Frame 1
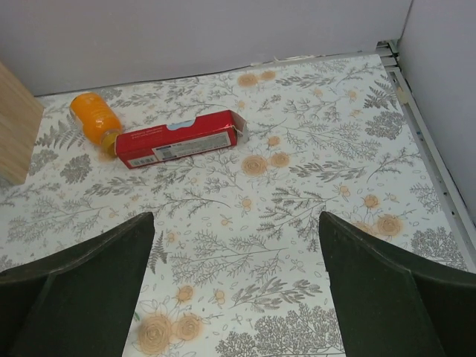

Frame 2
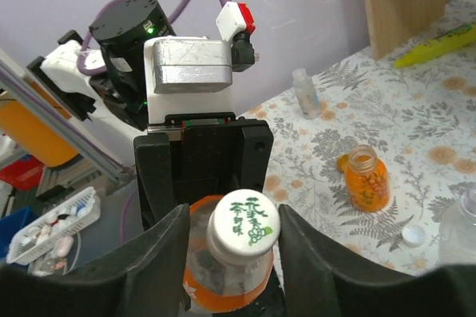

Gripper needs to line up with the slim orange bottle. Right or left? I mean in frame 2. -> right
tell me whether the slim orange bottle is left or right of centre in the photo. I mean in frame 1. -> left
